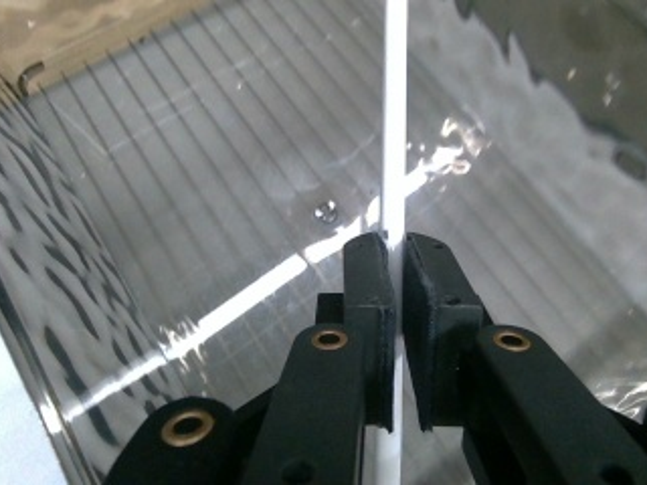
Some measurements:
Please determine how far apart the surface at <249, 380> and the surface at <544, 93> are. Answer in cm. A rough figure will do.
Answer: 17 cm.
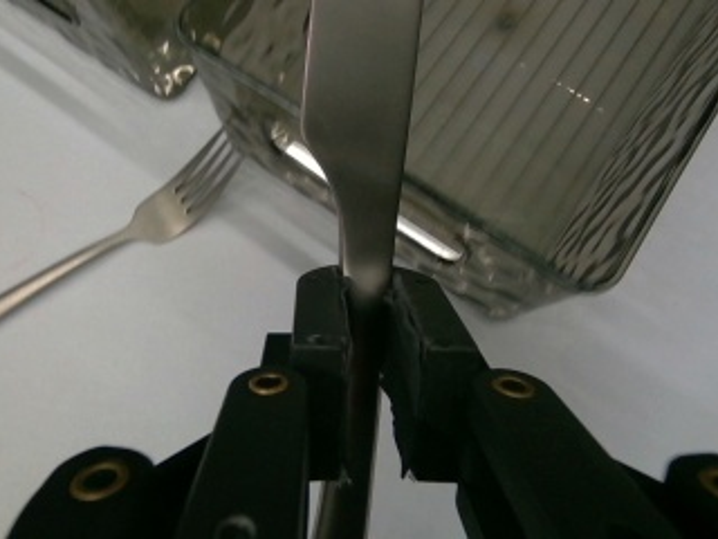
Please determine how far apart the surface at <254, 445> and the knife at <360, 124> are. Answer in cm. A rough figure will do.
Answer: 5 cm.
